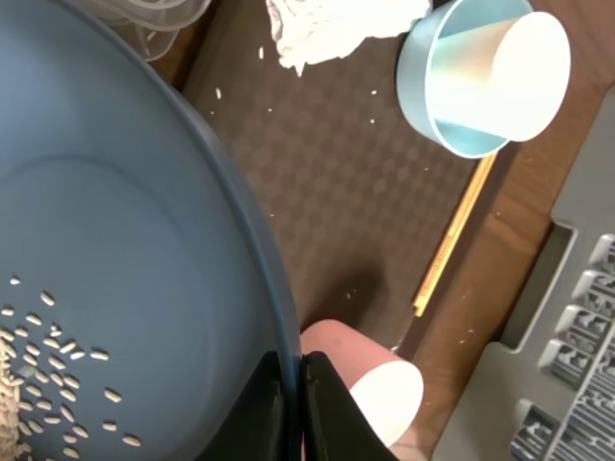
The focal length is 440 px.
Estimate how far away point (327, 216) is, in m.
0.34
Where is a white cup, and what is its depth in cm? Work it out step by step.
Location: (501, 64)
Edge pixels: (483, 130), (513, 21)
Size in pixels = √((513 − 483)² + (130 − 21)²) = 113 px
Real size ≈ 6.6 cm
Distance = focal length × real size ÷ size in pixels = 440 × 6.6 ÷ 113 = 25.7 cm
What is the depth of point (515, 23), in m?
0.25
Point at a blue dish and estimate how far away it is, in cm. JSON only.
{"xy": [492, 4], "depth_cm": 29.7}
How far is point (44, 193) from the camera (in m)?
0.14
